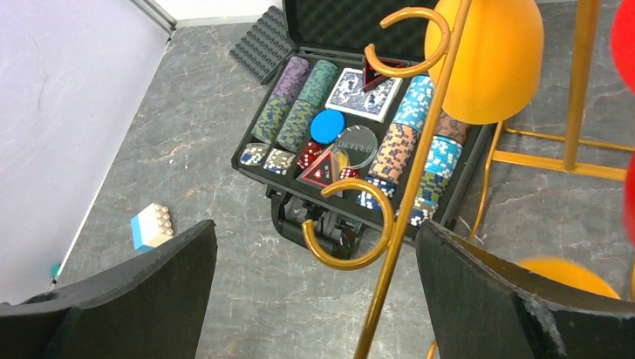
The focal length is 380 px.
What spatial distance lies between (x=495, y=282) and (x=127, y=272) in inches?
3.41

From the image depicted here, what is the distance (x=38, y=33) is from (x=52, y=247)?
447mm

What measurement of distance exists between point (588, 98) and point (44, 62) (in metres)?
0.93

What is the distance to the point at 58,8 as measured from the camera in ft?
2.48

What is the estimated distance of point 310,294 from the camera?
1.632 ft

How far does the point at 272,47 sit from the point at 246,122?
0.475 ft

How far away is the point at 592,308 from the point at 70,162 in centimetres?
96.3

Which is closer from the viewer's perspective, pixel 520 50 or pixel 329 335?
pixel 520 50

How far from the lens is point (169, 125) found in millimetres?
769

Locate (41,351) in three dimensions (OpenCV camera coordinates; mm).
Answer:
(-41, 26, 56)

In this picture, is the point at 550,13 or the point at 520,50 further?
the point at 550,13

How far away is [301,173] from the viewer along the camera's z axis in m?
0.51

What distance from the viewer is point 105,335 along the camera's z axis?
7.1 centimetres

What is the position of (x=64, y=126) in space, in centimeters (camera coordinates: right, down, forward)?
(-53.8, -11.3, 80.3)

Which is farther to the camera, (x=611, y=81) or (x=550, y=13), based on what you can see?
(x=550, y=13)

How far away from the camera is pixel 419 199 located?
405 millimetres

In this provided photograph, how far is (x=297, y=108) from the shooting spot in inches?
21.00

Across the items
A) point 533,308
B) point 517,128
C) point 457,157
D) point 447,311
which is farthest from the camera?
point 517,128

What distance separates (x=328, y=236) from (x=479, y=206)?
0.623ft

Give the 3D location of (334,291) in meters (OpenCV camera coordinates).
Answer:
(0.022, 0.144, 0.484)

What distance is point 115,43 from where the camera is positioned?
0.86 m

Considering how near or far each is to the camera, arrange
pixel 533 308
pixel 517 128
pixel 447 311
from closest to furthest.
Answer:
1. pixel 533 308
2. pixel 447 311
3. pixel 517 128

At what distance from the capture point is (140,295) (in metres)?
0.09
